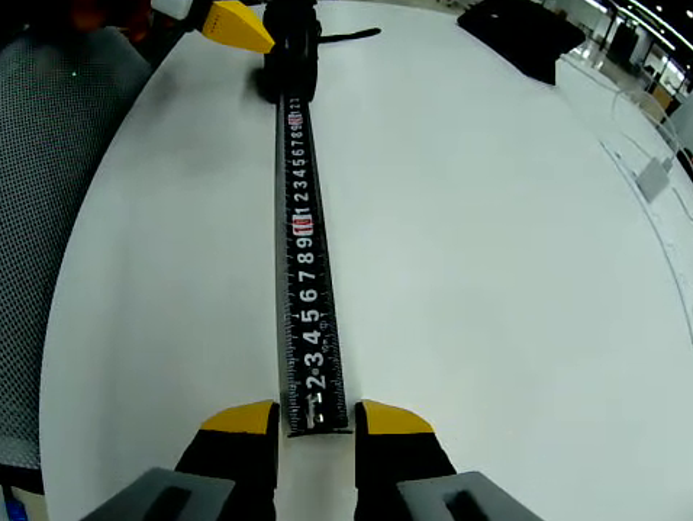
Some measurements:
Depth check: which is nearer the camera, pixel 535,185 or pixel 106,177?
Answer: pixel 106,177
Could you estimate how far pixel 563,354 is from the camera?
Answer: 148 mm
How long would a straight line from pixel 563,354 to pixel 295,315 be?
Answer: 161 mm
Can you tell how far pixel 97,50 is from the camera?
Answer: 193 mm
